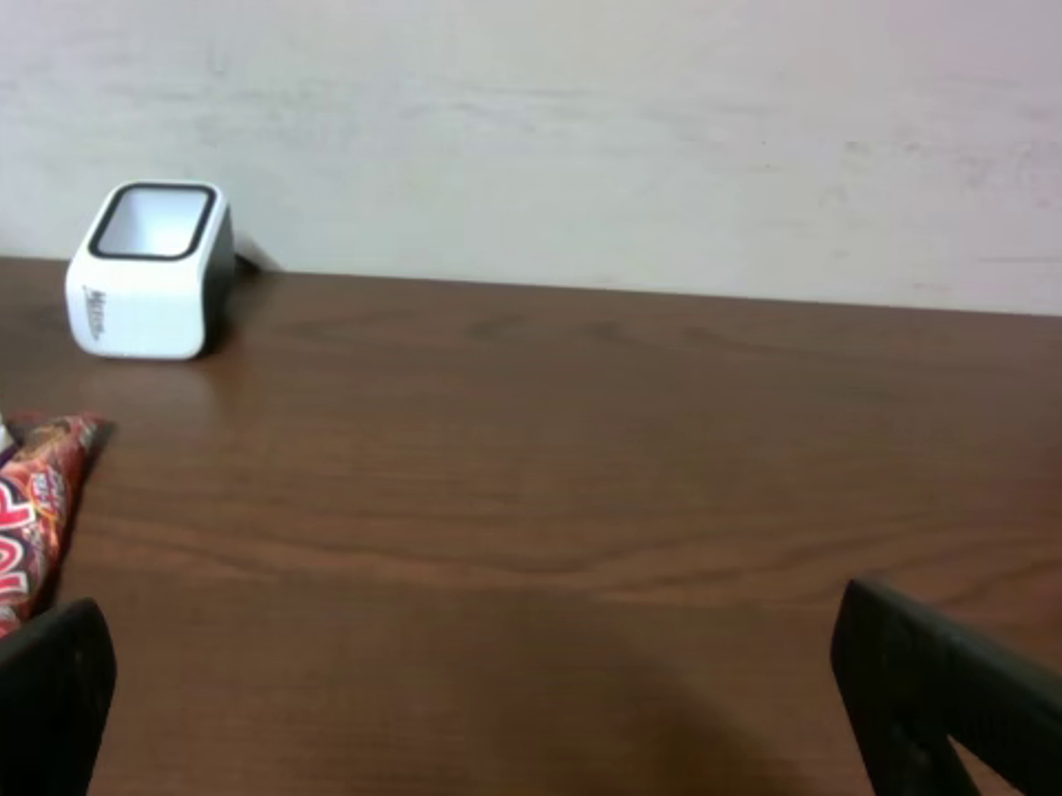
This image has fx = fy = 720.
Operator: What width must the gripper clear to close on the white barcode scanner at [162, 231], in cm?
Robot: 8.8
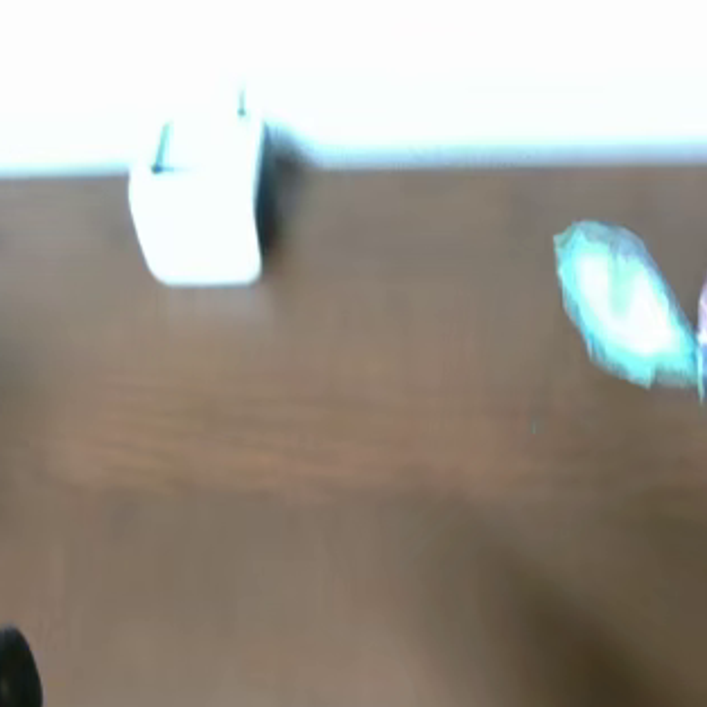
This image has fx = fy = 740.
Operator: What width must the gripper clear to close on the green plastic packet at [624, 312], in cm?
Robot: 5.6
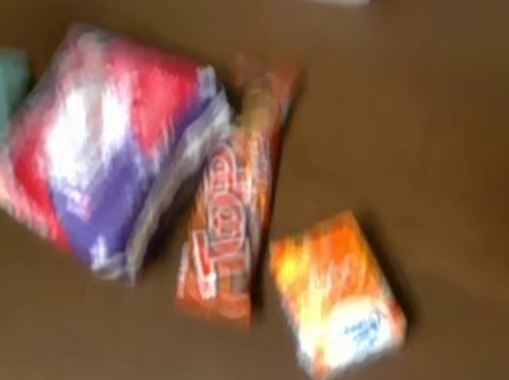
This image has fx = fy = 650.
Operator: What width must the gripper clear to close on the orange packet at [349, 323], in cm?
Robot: 5.6
